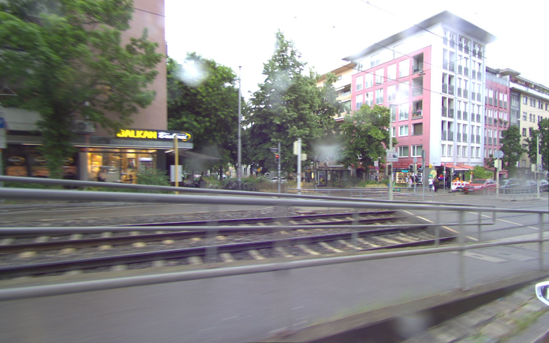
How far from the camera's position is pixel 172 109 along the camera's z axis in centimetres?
2461

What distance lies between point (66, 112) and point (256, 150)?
14144 millimetres

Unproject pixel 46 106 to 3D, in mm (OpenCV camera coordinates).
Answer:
(-9497, -2652, 11638)

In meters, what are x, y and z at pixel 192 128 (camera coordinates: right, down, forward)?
(-6.81, -3.50, 22.94)

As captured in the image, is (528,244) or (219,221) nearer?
(528,244)

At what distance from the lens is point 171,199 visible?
15140 mm

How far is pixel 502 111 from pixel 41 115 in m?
59.5

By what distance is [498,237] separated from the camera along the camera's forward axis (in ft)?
24.2

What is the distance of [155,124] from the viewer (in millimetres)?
18657

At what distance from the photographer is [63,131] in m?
13.1

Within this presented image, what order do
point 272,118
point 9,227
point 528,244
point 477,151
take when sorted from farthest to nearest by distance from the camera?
point 477,151
point 272,118
point 9,227
point 528,244

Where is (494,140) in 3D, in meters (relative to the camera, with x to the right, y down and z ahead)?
(34.90, -5.05, 45.12)

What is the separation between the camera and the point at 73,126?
1630 centimetres

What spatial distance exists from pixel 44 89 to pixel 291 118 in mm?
16536

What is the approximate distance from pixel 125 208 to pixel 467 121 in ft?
147

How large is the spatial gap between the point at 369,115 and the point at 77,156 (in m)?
28.6

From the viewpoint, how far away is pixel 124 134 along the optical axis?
16870mm

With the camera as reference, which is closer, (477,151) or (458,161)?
(458,161)

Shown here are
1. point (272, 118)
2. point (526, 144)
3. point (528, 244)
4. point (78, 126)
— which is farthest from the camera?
point (526, 144)

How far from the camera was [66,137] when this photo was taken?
13766mm

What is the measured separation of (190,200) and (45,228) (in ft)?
28.9

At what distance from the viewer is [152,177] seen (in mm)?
15165

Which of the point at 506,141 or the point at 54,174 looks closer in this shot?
the point at 54,174
